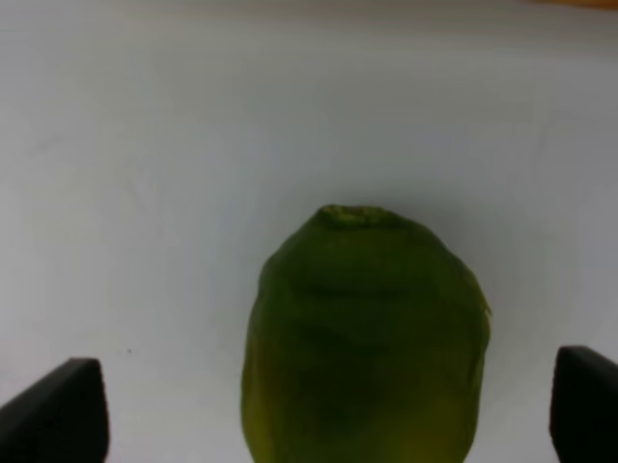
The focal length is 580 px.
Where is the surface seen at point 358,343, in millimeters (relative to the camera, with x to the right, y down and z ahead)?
(12, 24, 132)

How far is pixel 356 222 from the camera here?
0.497 ft

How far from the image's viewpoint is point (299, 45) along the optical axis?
0.196 meters

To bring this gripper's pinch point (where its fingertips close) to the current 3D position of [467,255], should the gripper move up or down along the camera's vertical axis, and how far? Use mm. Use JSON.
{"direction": "up", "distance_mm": 24}

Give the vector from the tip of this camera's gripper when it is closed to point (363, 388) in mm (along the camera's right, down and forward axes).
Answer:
(8, 3, 10)

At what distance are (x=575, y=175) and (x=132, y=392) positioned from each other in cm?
16.3

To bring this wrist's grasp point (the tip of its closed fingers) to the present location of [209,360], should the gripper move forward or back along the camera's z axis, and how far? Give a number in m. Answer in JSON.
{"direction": "forward", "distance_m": 0.075}

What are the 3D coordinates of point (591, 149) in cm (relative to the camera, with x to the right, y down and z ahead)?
(9.3, -2.8, 19.3)

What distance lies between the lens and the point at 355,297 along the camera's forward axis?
13.6 cm

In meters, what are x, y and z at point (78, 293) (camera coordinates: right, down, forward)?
(-0.077, 0.019, 0.197)

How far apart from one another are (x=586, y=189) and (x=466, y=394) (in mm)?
94

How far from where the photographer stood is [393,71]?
19.5cm

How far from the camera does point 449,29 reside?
0.639 ft

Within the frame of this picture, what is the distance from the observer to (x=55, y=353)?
197 millimetres

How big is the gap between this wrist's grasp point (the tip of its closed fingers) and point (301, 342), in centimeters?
1.7

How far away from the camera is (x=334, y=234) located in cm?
14.9

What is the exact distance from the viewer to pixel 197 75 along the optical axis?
197mm

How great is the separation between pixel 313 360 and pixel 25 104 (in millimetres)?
138

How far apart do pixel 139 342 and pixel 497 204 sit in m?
0.128

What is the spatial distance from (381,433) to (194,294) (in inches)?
3.50

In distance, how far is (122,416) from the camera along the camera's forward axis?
19.6cm

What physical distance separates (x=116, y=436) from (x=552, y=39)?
19.6 cm
